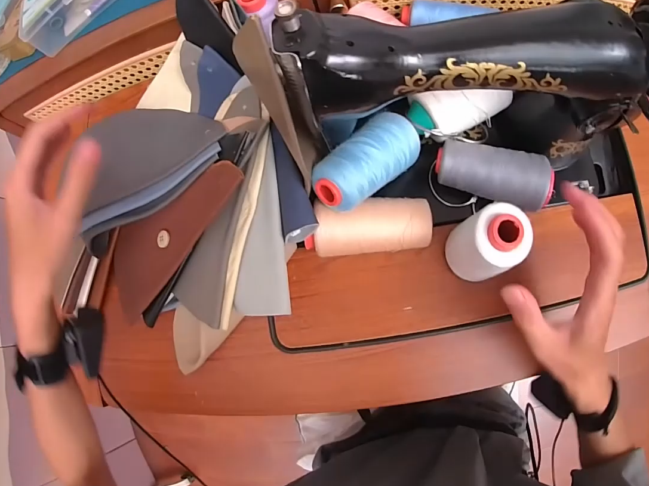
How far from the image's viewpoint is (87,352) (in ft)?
0.854

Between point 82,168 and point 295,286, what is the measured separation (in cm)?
22.0

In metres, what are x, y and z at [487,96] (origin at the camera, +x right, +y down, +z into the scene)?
(0.148, -0.132, 0.290)

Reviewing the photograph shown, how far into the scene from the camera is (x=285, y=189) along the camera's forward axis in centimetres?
30.6

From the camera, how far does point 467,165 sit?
0.299 m

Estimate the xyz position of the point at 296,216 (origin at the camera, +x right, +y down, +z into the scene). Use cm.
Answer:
(-2.2, -2.1, 29.4)

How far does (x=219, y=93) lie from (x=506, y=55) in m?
0.268

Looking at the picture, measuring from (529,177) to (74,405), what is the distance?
458 mm

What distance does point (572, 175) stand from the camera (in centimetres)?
42.4

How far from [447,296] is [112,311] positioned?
0.362 m

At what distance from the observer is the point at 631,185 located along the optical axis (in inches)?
12.10

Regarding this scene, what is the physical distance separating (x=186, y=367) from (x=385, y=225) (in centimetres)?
24.5

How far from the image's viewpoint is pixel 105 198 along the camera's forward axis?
1.091 feet

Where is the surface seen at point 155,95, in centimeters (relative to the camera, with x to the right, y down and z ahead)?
(-19.6, -17.0, 36.8)

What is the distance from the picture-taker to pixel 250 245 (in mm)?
305

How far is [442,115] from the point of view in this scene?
29.7cm

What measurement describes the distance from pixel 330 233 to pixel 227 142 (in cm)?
13.4

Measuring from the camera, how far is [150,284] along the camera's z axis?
0.345 metres
